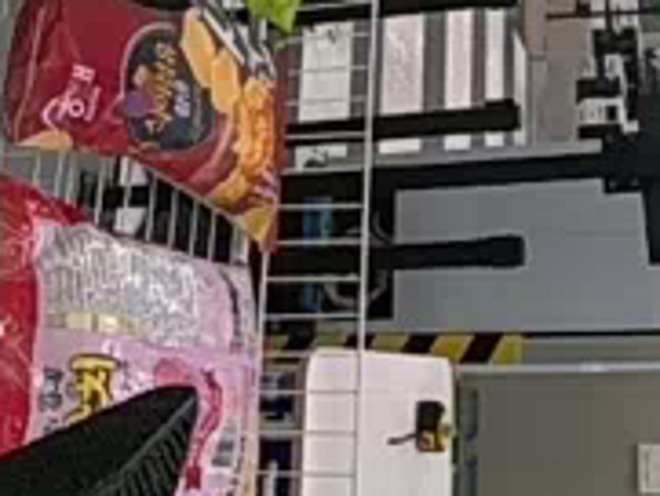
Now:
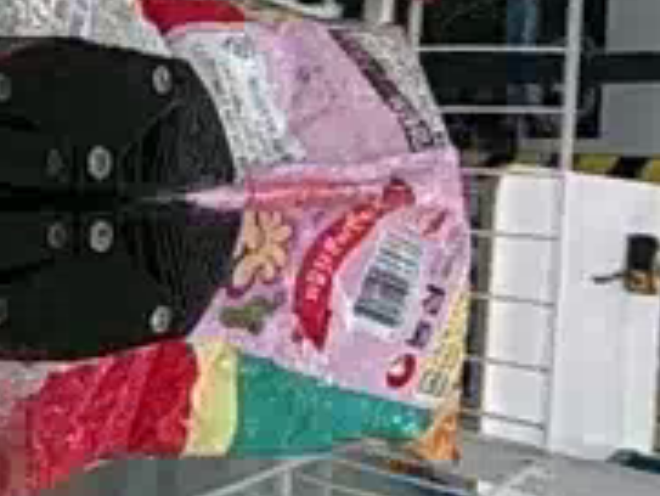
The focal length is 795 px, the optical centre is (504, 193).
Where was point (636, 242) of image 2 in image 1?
[424, 407]
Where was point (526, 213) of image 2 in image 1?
[331, 387]
